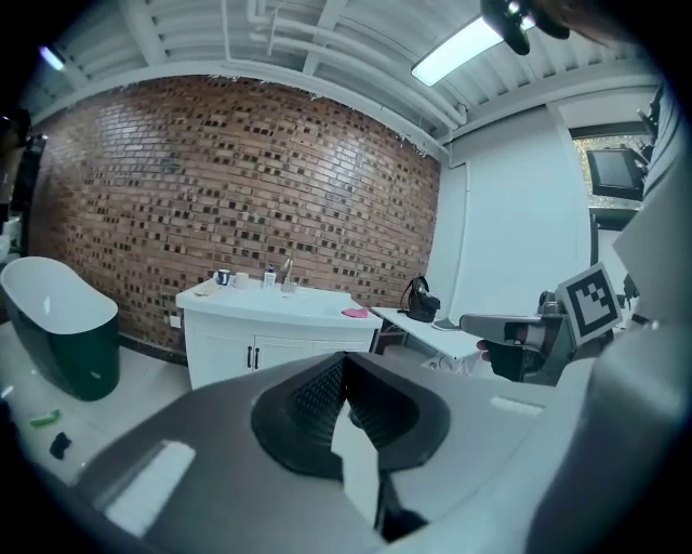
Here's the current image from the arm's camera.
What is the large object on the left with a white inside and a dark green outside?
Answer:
A freestanding bathtub.
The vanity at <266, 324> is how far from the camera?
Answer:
~0.689 m
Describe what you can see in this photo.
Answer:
A wide, fisheye view shows a bright room with a patterned brick wall and a pale ceiling with pipes and strip lights. Along the wall are a freestanding tub, a cabinet with a few items on top and a table holding a dark bag. Gripper parts fill the foreground, and a square black-and-white marker is on the right.
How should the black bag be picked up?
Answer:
Lift it by its strap or handle.
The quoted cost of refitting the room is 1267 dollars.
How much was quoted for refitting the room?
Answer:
1267 dollars
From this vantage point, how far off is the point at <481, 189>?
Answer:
~1.183 m
